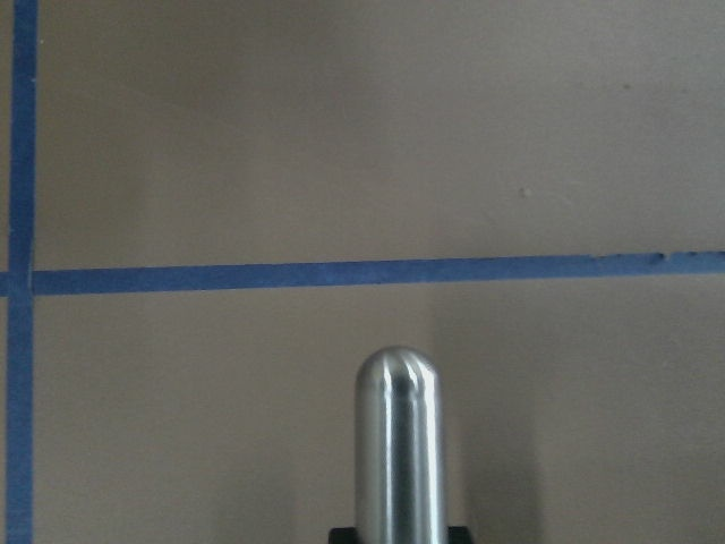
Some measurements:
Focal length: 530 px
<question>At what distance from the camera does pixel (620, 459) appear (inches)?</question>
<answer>Around 8.6 inches.</answer>
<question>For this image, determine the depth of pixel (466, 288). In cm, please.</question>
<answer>The camera is 22.1 centimeters from pixel (466, 288).</answer>
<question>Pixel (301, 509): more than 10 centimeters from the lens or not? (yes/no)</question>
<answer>yes</answer>
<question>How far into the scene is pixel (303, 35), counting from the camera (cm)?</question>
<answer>The camera is 22.8 centimeters from pixel (303, 35).</answer>
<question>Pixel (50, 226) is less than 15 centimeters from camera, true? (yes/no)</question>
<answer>no</answer>
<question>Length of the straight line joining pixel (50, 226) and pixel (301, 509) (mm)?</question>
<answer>Somewhere around 150 millimeters.</answer>
